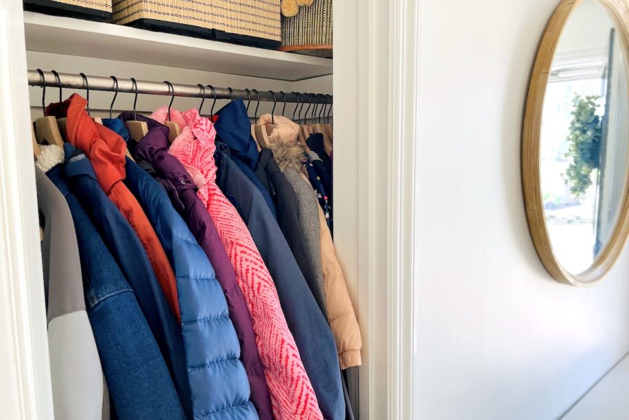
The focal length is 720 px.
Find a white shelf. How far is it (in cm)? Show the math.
Pixel: (165, 49)
Opposite edges: (26, 30), (330, 72)
Size in pixels = sqrt((330 - 26)^2 + (72 - 30)^2) = 307 px
True size: about 87.2 cm
Depth = focal length * true size / size in pixels = 720 * 87.2 / 307 = 204.5 cm
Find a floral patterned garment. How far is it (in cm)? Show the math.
Pixel: (319, 192)
Opposite edges: (307, 159), (331, 231)
Size in pixels = sqrt((331 - 307)^2 + (231 - 159)^2) = 76 px
True size: about 21.2 cm
Depth = focal length * true size / size in pixels = 720 * 21.2 / 76 = 200.8 cm
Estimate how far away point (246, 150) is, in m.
1.936
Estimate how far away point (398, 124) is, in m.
1.791
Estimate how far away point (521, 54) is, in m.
2.225
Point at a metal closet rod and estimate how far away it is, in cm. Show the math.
Pixel: (165, 89)
Opposite edges: (28, 78), (330, 101)
Size in pixels = sqrt((330 - 28)^2 + (101 - 78)^2) = 303 px
True size: about 81.5 cm
Depth = focal length * true size / size in pixels = 720 * 81.5 / 303 = 193.7 cm
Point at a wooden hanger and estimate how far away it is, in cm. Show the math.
Pixel: (47, 122)
Opposite edges: (38, 68), (50, 143)
Size in pixels = sqrt((50 - 38)^2 + (143 - 68)^2) = 76 px
True size: about 18.4 cm
Depth = focal length * true size / size in pixels = 720 * 18.4 / 76 = 174.3 cm
